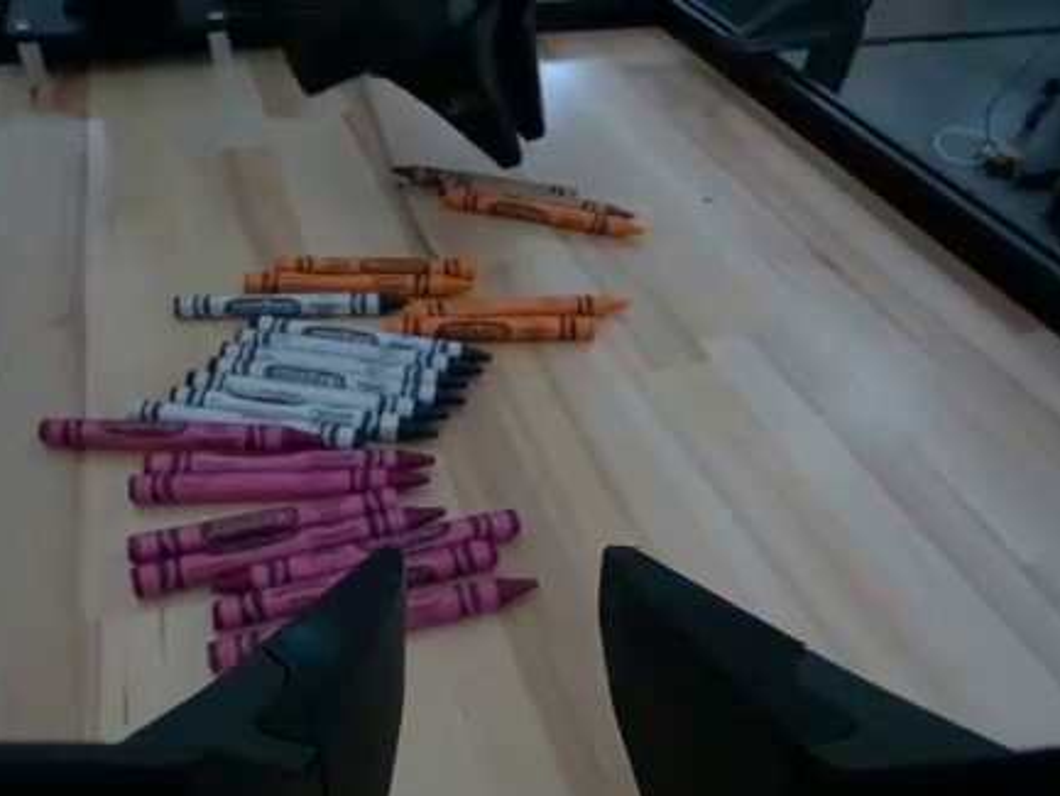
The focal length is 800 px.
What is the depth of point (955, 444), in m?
0.283
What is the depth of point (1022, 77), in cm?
269.7
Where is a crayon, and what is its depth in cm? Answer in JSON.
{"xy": [263, 525], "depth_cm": 23.2}
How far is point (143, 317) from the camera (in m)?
0.307
